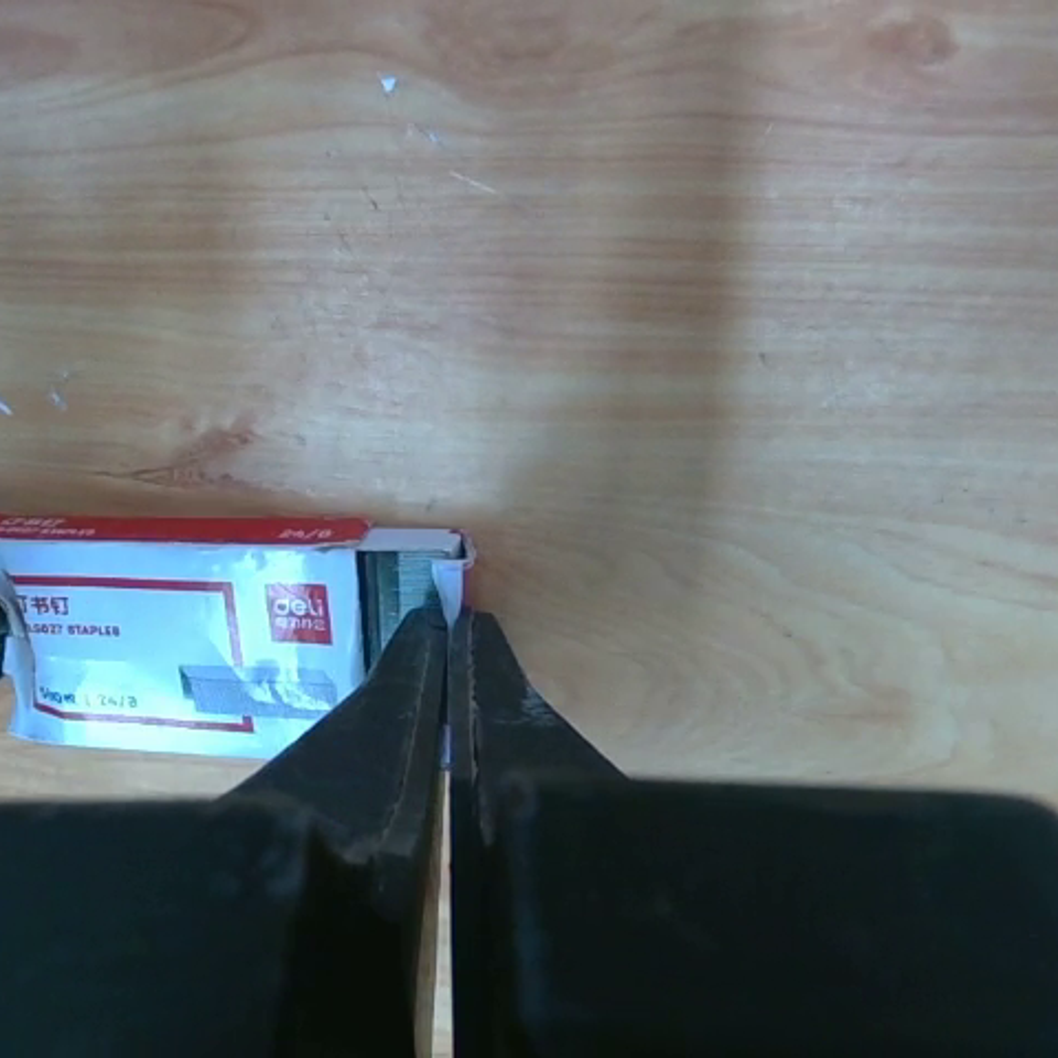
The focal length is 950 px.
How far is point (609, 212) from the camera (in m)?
0.124
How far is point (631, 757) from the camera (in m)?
0.154
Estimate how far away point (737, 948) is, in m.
0.031
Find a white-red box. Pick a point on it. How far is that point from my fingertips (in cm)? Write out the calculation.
Where the fingertips would meet: pixel (408, 638), depth ≈ 14.9 cm
White-red box: pixel (192, 629), depth ≈ 14.9 cm
Ahead = object depth − fingertip depth = 14.9 − 14.9 = 0.0 cm
Right of the fingertips ≈ -3.4 cm
Down from the fingertips ≈ -0.1 cm
Straight-line distance = √(ahead² + right² + down²) = √(0.0² + (-3.4)² + (-0.1)²) = 3.4 cm
